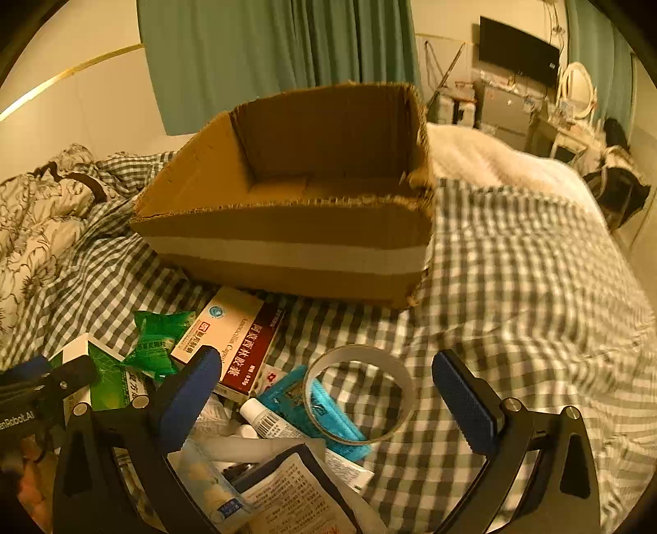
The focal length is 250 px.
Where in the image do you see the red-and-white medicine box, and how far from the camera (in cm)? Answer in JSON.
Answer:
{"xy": [234, 341], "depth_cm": 20.0}

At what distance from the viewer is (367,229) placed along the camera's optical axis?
143 millimetres

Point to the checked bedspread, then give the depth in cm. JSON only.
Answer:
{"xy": [513, 287], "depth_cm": 19.0}

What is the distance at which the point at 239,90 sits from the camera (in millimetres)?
1108

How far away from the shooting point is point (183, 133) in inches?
33.59

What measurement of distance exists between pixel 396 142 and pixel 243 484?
1.252 ft

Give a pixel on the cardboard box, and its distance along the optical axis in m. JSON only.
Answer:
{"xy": [296, 213], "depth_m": 0.144}

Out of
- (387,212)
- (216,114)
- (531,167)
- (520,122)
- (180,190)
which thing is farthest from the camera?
(520,122)

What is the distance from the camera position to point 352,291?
0.21m

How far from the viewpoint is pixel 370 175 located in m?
0.35

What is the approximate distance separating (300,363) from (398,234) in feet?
0.49

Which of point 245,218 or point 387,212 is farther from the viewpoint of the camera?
point 245,218

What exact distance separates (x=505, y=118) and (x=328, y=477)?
2.02 meters

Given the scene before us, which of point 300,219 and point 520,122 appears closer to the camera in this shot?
point 300,219

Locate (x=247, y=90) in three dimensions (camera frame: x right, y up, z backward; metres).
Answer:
(-0.492, 1.119, -1.171)

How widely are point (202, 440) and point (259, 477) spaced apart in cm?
5.6

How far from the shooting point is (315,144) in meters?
0.33

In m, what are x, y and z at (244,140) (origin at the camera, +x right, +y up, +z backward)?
(-0.129, 0.208, -0.335)

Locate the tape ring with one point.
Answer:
(359,396)

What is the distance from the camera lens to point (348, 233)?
0.15 m

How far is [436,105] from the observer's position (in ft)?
4.54
